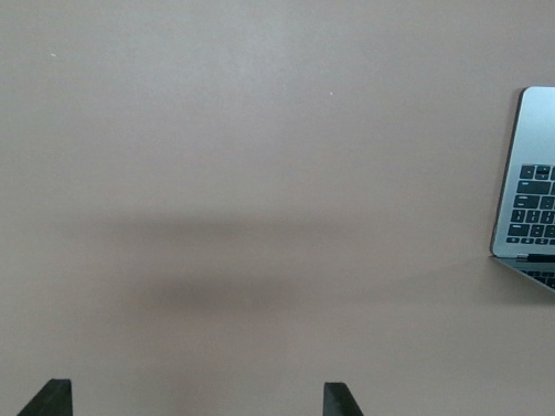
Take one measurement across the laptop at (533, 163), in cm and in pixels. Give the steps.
Real span: about 22.7 cm
Opposite edges: (533, 87), (533, 279)
Apparent span = 279 - 87 = 192 px
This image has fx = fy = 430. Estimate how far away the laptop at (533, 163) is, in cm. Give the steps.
Distance from the camera = focal length * real span / apparent span = 430 * 22.7 / 192 = 50.8 cm
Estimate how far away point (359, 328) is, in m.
0.58
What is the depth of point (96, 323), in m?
0.57
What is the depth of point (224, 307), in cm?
56.9
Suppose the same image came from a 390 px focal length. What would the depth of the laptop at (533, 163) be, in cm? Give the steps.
Distance from the camera = focal length * real span / apparent span = 390 * 22.7 / 192 = 46.1 cm
